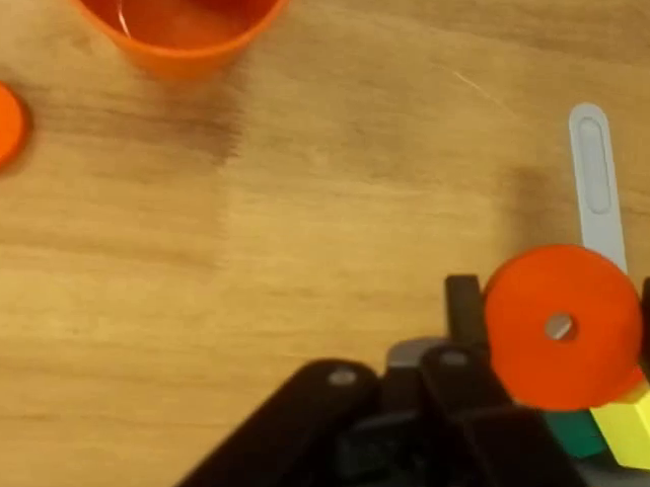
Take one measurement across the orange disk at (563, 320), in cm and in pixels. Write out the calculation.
Actual size ≈ 3.7 cm
Edges: (554, 245), (575, 409)
Size in the image = √((575 - 554)² + (409 - 245)²) = 165 px
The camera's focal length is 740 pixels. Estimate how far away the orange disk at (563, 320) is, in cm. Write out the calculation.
Depth = focal length · actual size / size in the image = 740 · 3.7 / 165 = 16.6 cm
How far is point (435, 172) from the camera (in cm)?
35.1
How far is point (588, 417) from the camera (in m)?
0.327
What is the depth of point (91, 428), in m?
0.304
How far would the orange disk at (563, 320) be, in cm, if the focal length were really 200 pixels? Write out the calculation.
Depth = focal length · actual size / size in the image = 200 · 3.7 / 165 = 4.5 cm
